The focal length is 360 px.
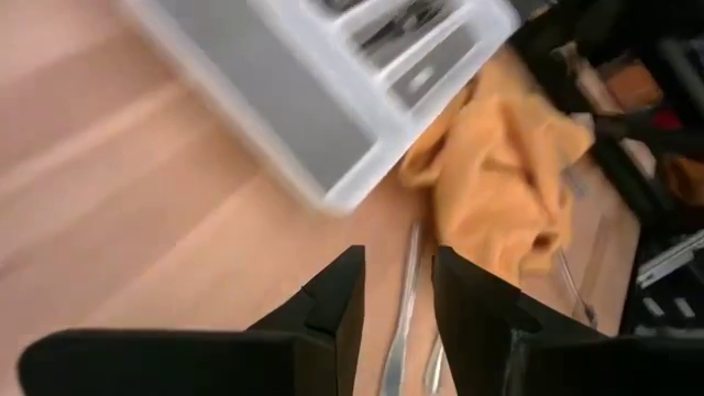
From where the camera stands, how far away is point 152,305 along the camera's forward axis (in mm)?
226

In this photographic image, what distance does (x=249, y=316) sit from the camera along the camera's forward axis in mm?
253

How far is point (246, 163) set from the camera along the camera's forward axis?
280 mm

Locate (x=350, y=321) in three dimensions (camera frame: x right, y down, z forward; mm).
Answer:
(-1, 25, 75)

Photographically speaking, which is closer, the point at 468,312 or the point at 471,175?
the point at 468,312

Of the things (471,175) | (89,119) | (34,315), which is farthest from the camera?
(471,175)

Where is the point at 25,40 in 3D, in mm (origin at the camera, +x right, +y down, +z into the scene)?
(-212, -104, 228)

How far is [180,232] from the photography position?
0.245 meters

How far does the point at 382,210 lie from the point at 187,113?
7.15 inches

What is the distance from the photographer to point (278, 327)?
60 mm

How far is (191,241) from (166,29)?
15.6cm

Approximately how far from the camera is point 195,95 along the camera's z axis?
27.3 cm

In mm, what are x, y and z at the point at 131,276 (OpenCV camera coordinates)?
(-142, 47, 224)

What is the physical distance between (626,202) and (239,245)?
61.3cm

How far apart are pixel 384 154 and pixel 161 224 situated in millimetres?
186

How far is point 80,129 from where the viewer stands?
23.1cm

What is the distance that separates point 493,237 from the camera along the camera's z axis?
1.022 feet

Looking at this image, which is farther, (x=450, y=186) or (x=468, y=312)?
(x=450, y=186)

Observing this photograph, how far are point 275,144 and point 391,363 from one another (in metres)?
0.202

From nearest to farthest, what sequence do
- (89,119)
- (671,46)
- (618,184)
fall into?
(89,119) → (618,184) → (671,46)

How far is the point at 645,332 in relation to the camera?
2.296ft

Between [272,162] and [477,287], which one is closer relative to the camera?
[477,287]

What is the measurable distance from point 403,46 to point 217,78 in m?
0.208
